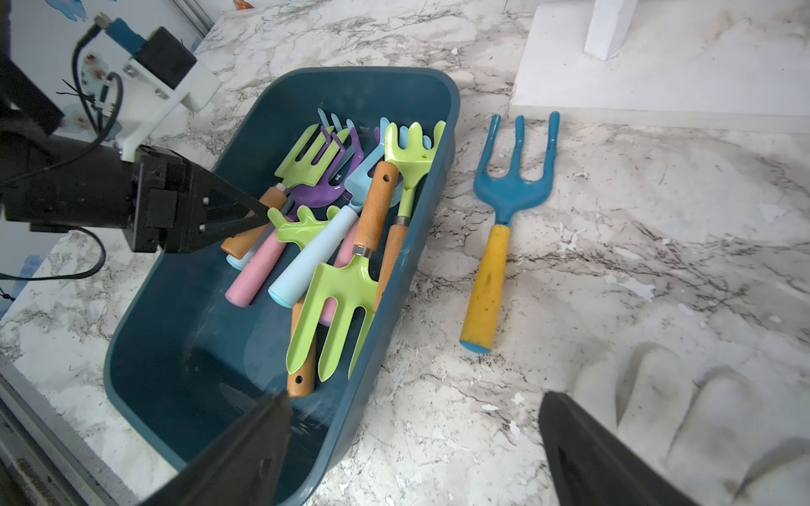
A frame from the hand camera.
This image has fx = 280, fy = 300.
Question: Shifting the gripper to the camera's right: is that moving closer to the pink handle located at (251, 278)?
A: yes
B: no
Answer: B

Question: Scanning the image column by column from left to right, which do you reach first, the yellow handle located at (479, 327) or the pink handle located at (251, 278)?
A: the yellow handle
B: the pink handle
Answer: B

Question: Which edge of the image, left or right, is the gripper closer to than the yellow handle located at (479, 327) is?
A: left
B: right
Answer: A

